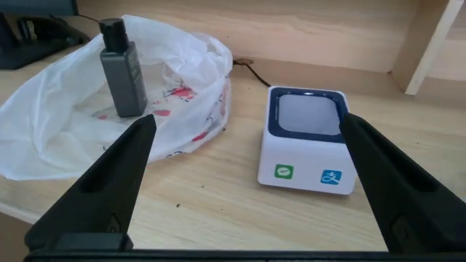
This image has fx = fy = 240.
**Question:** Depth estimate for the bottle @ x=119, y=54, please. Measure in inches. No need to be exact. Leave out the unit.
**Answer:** 13

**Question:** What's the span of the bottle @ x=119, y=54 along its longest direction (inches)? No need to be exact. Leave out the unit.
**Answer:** 5

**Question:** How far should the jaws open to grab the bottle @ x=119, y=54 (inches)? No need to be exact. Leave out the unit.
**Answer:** 2

